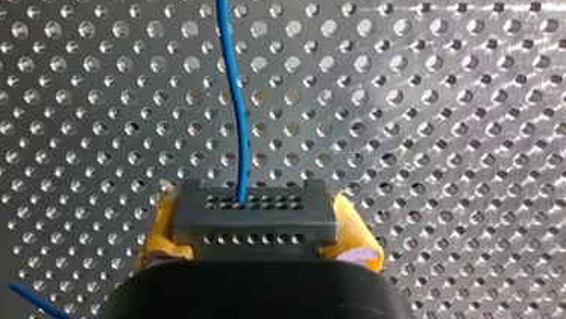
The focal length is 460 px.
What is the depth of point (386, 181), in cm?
29.2
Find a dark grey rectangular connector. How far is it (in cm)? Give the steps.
Location: (276, 227)
Edge pixels: (173, 221), (334, 219)
Size in the image = √((334 − 173)² + (221 − 219)²) = 161 px
Physical size ≈ 4.1 cm
Depth = focal length × physical size ÷ size in the image = 460 × 4.1 ÷ 161 = 11.7 cm
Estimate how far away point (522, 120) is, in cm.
27.4
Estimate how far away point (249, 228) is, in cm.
11.6
